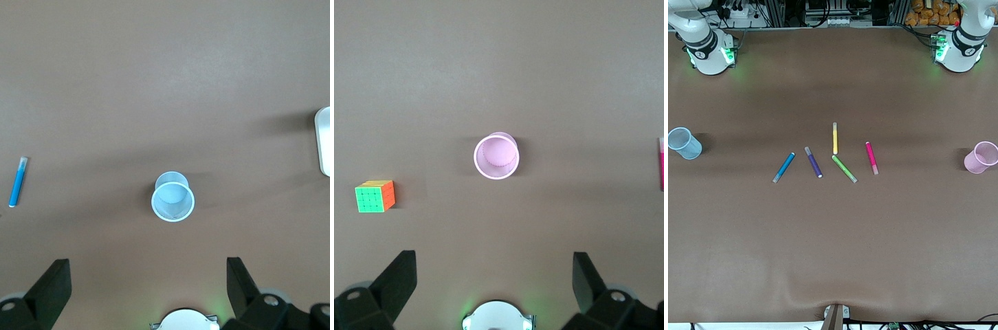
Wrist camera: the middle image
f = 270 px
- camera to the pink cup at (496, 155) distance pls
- 621 mm
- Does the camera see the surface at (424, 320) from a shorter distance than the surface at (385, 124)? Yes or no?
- no
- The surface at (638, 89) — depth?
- 575 mm
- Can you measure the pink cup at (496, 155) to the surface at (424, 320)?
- 508 mm
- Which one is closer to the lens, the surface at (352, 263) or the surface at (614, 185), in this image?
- the surface at (614, 185)
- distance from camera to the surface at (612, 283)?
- 672 mm
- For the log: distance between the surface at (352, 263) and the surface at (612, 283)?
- 686 mm
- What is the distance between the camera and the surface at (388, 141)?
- 644 mm
